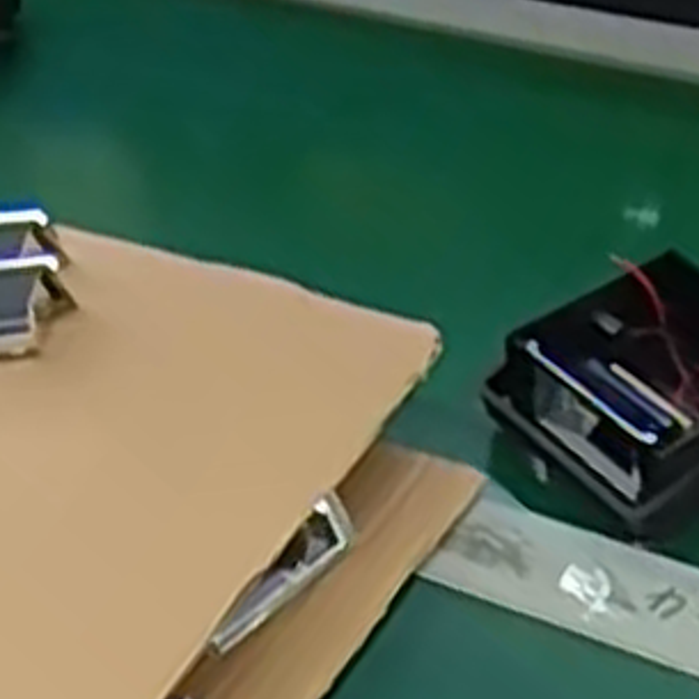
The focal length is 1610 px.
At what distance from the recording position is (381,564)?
53.6 centimetres

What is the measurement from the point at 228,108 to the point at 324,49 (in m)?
0.072

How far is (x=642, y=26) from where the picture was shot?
82.7 cm

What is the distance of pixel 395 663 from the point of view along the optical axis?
0.508 metres

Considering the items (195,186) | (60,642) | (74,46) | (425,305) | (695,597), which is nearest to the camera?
(695,597)

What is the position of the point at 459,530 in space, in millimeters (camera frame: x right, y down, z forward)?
(37, 61, 546)

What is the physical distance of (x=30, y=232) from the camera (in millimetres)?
608

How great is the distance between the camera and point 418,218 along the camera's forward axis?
113.8cm

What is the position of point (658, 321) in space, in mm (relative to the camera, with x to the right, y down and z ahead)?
(115, -10, 593)

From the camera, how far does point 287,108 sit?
1.046 m

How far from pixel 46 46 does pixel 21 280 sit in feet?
1.232

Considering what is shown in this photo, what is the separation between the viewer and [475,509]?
554 mm

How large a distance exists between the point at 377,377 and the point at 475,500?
5.6 centimetres

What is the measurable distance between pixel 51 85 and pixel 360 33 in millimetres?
200

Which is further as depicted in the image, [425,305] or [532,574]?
[425,305]

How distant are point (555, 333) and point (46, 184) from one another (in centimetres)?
49.6

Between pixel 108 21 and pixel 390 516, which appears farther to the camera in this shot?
pixel 108 21

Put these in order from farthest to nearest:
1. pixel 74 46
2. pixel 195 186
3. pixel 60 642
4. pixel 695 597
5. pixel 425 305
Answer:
pixel 425 305, pixel 195 186, pixel 74 46, pixel 60 642, pixel 695 597

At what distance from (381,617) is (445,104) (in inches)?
24.12

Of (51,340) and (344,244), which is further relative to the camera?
(344,244)

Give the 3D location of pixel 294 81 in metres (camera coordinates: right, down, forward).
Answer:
(-0.035, -0.172, 1.032)

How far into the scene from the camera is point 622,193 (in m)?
1.139

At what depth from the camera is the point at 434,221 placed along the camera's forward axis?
3.745 ft
